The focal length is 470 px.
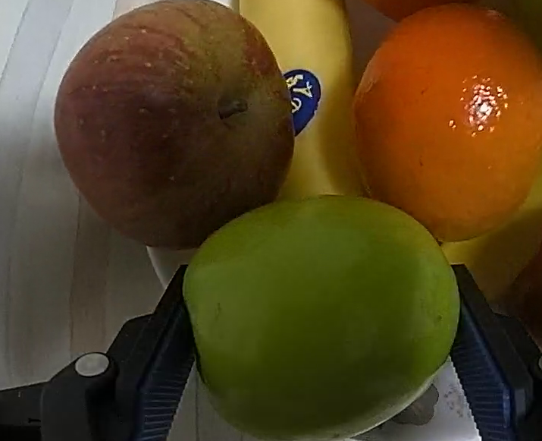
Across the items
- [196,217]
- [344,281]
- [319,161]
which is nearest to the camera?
[344,281]

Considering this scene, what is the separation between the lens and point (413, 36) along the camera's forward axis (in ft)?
0.346

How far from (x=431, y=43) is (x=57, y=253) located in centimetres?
12.3

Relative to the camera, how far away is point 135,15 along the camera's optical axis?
0.328ft

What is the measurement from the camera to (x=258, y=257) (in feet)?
0.292

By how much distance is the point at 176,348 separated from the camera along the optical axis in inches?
3.66

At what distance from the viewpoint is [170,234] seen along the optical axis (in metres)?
0.112

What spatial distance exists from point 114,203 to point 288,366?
5.4 centimetres

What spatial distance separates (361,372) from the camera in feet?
0.268

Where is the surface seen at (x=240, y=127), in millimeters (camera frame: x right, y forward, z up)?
(-7, 100, 20)

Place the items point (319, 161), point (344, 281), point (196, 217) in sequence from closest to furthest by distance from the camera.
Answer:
point (344, 281)
point (196, 217)
point (319, 161)

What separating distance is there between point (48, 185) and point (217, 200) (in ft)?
0.217

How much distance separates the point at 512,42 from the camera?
0.099 meters

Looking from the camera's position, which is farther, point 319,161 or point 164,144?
point 319,161

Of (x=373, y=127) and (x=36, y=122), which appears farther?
(x=36, y=122)

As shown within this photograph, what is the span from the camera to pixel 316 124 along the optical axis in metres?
0.130

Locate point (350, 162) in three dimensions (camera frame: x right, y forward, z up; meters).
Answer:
(0.023, 0.130, 0.016)

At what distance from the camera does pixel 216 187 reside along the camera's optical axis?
0.104 metres

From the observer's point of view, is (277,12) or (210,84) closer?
(210,84)

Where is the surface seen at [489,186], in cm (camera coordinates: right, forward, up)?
(5.2, 10.3, 0.7)

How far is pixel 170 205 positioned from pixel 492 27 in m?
0.089

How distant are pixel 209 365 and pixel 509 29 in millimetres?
107

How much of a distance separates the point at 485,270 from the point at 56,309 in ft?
0.430
